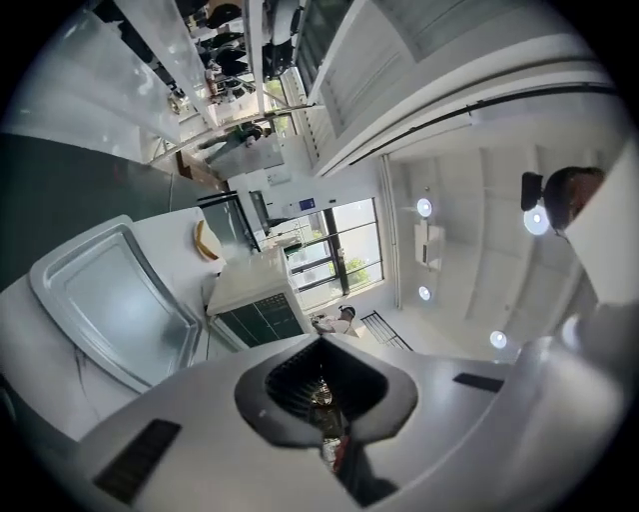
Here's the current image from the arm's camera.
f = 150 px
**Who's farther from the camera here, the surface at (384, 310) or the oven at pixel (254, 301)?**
surface at (384, 310)

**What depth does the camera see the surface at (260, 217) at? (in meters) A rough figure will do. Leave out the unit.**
3.8

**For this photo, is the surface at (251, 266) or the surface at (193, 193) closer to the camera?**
surface at (251, 266)

